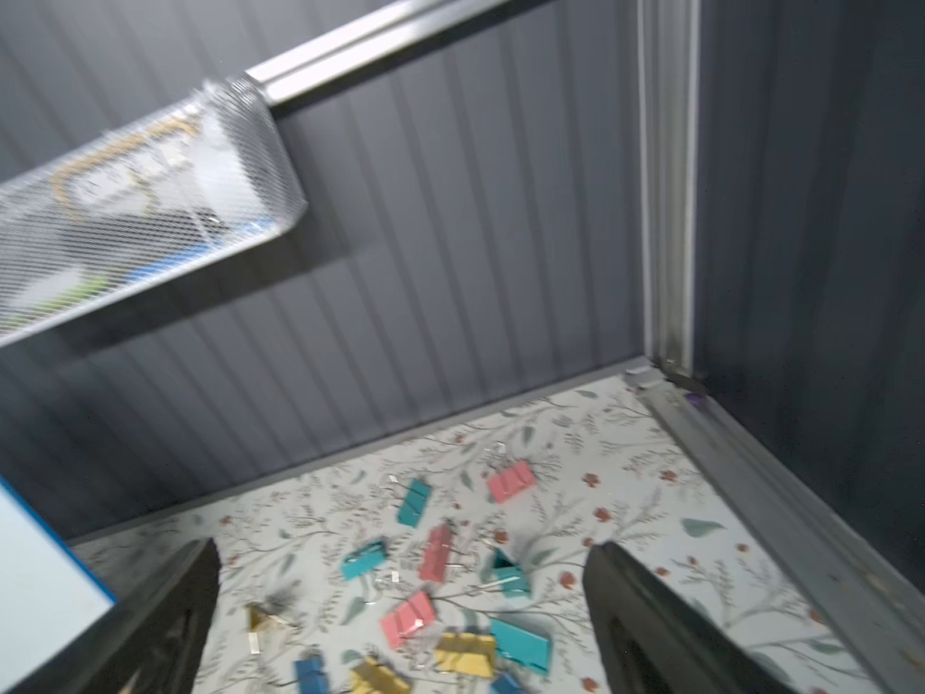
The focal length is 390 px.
Operator: Judging by the camera image, is 'the gripper is not to the left of the teal binder clip at (509, 572)' true or false?
Robot: false
Operator: If the blue clip at (370, 555) tows the teal binder clip at (509, 572) behind it, which way is the pair heading in the image, right or left?
Robot: left
